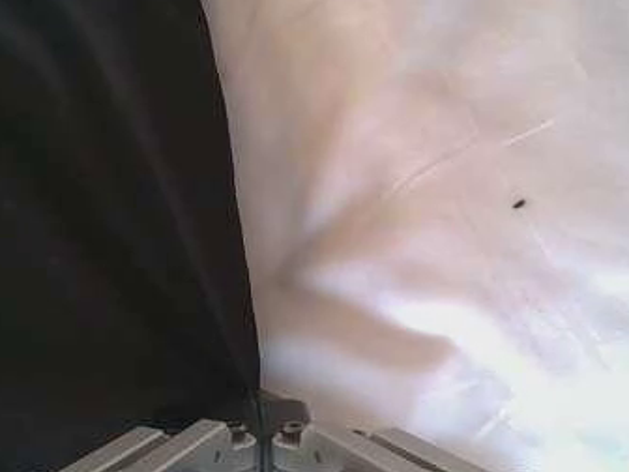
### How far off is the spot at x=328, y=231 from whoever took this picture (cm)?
Roughly 24.9 cm from the viewpoint.

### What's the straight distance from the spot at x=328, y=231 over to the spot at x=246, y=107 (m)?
Best guess: 0.063 m.

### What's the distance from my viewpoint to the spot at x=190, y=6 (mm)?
Depth: 297 mm.

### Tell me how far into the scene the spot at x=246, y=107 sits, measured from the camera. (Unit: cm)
It's roughly 27.7 cm from the lens.

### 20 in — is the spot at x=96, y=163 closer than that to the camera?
yes

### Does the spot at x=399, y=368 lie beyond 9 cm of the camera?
yes

